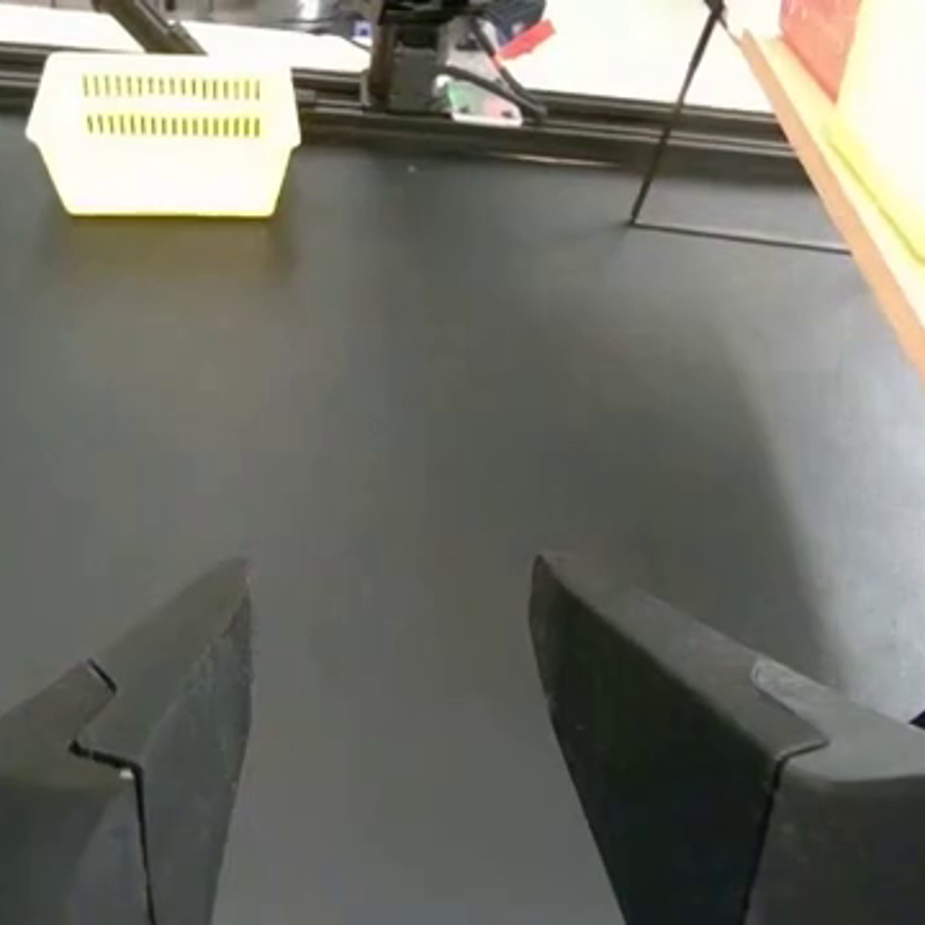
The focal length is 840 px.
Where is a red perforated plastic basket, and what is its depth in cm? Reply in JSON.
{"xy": [813, 39], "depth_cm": 38.5}
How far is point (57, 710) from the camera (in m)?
0.07
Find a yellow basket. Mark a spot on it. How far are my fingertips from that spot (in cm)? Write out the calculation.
Where the fingertips would meet: at (422, 599), depth ≈ 10.9 cm
Yellow basket: at (173, 111), depth ≈ 56.5 cm
Ahead = object depth - fingertip depth = 56.5 - 10.9 = 45.6 cm
Right of the fingertips ≈ -12.4 cm
Down from the fingertips ≈ -25.3 cm
Distance = √(ahead² + right² + down²) = √(45.6² + (-12.4)² + (-25.3)²) = 53.6 cm
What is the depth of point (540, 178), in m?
0.60
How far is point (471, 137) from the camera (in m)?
0.61
